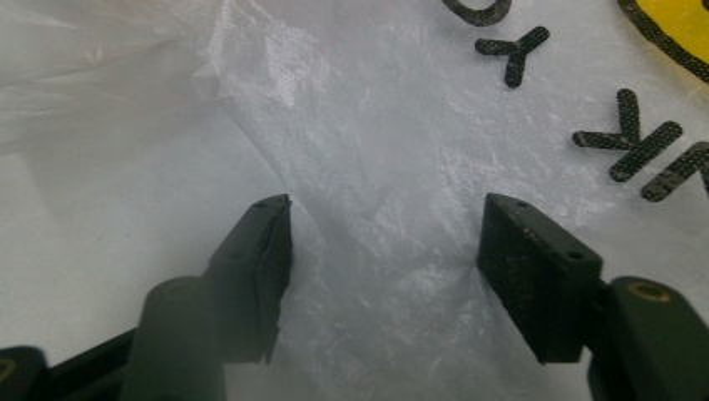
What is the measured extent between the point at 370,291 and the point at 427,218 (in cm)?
2.4

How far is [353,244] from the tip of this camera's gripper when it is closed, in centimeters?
1.9

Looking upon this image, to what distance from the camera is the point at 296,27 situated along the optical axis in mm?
138

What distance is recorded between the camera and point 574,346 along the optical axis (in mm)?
71

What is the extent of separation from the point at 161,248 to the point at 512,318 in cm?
9.7

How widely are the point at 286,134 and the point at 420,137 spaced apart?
4.6 cm

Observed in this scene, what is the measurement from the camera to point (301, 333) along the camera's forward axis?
0.091 meters

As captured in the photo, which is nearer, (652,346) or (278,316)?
(652,346)

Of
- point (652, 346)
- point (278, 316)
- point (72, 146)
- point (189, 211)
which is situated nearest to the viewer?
point (652, 346)

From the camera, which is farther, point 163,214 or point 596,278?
point 163,214

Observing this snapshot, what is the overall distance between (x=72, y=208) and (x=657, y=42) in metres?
0.213

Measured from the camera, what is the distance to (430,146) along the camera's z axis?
0.124 meters

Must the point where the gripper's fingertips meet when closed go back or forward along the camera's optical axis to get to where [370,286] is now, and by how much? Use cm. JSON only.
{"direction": "back", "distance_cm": 2.0}

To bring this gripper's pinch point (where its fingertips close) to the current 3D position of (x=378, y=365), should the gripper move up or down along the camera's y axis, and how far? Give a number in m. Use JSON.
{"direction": "down", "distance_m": 0.033}

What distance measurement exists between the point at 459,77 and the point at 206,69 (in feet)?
0.303

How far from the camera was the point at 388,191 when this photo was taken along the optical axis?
9.9 centimetres

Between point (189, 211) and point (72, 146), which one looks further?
point (72, 146)

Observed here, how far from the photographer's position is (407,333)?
89 mm

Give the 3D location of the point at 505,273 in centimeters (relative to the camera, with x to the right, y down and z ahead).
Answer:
(3.5, 1.7, 8.4)

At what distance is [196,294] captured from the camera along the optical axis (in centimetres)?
6.2

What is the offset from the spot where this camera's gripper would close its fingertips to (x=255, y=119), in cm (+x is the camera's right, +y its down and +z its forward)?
(-4.1, -3.2, 0.4)

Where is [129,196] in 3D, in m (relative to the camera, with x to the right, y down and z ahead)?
(-0.080, -0.001, 0.129)

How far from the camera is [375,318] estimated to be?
9.0cm

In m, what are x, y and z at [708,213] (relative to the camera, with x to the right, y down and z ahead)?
(0.103, 0.004, 0.105)

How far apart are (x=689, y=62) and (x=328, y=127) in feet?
0.401

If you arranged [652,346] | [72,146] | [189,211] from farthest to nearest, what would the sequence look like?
[72,146] → [189,211] → [652,346]

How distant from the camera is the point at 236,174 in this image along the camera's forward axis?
11.1 centimetres
